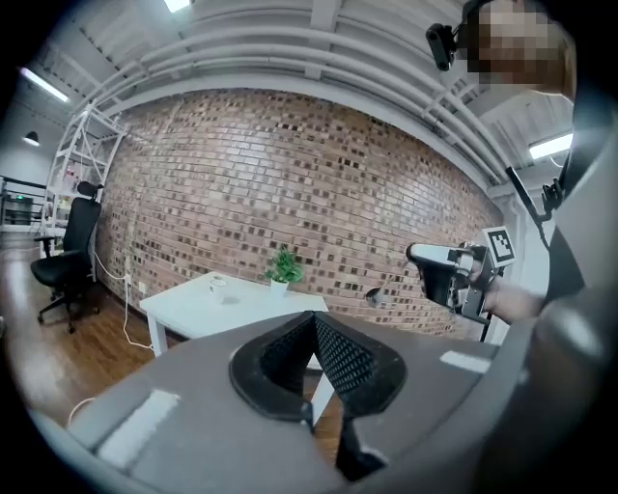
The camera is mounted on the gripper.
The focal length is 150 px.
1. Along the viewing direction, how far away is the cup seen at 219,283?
Roughly 570 mm
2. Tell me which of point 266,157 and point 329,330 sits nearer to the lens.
Point 329,330
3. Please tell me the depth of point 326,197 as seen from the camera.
Roughly 995 mm
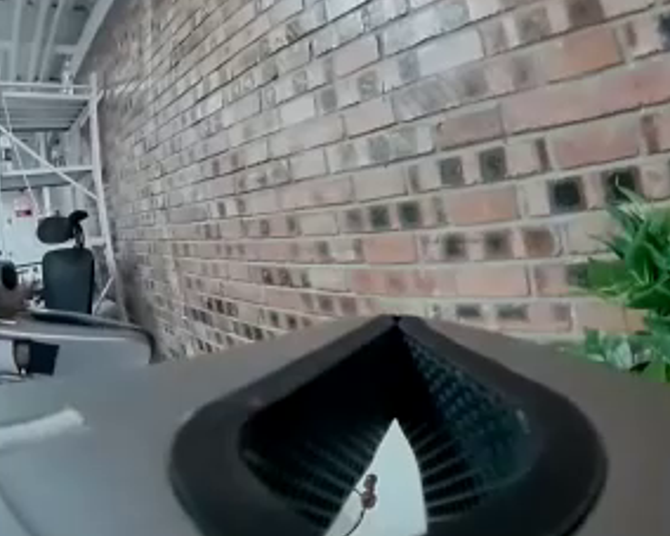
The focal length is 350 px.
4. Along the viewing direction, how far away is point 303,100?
Roughly 694 mm
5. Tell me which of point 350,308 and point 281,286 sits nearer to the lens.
Point 350,308
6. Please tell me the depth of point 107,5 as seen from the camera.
Roughly 1637 mm
